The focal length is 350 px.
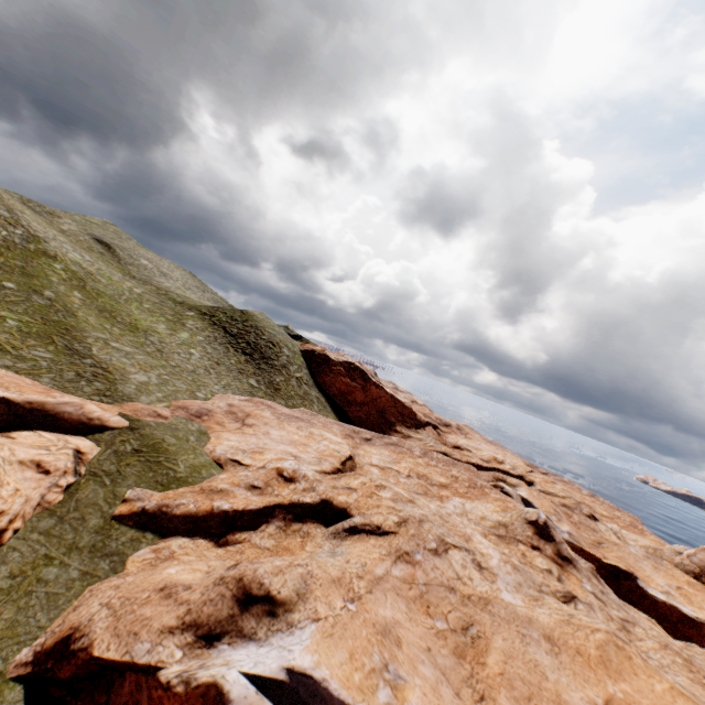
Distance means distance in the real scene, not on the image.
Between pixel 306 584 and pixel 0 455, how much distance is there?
49.8ft

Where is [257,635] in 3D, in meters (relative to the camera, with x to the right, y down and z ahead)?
(-3.43, 10.16, 12.67)

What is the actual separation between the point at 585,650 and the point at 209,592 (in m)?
18.6

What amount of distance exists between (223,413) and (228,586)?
19639 millimetres

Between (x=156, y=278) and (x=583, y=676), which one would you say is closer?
(x=583, y=676)

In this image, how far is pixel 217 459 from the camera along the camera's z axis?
84.2ft

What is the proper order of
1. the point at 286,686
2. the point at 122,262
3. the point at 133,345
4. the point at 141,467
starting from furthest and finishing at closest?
the point at 122,262 → the point at 133,345 → the point at 141,467 → the point at 286,686

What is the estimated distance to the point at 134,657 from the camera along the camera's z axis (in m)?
11.7

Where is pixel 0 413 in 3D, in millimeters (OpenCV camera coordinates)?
(-18299, 3179, 18328)

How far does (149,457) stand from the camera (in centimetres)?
2227

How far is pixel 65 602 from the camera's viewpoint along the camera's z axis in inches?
564

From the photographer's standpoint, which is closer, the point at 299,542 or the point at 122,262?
the point at 299,542

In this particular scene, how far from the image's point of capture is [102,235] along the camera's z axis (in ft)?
226

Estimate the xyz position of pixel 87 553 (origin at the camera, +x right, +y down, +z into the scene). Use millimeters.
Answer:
(-12225, 9276, 16266)

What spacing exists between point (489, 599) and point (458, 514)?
12983mm

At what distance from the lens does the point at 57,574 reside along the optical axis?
1499cm

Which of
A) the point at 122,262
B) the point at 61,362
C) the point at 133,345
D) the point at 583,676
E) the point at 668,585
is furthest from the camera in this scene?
the point at 122,262

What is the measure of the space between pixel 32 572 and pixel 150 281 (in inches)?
2147

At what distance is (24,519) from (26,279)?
1041 inches

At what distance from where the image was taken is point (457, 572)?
69.6 ft

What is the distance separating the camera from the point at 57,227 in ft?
194

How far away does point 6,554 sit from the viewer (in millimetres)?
14641

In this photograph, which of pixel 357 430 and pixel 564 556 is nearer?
pixel 564 556
